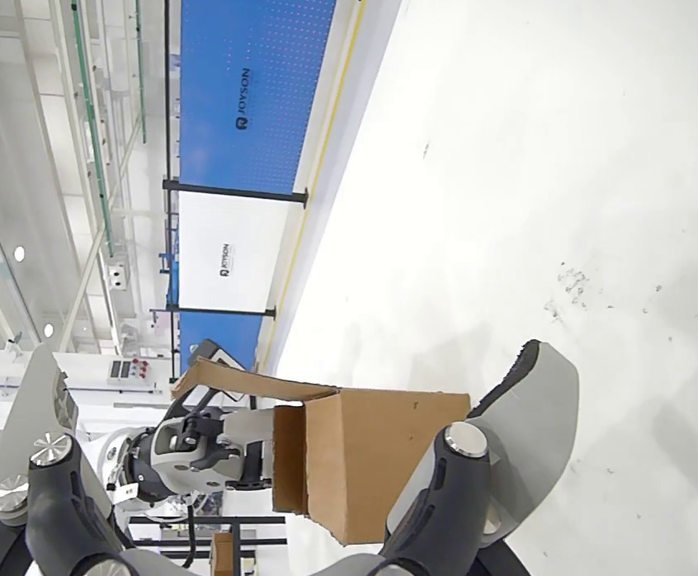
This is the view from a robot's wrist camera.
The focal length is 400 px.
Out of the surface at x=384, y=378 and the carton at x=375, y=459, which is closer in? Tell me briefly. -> The carton at x=375, y=459 is nearer the lens.
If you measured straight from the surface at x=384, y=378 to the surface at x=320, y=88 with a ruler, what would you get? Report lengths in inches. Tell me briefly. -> Approximately 100.6 in.
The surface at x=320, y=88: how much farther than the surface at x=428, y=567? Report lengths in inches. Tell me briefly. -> The surface at x=320, y=88 sits 97.7 in further back.
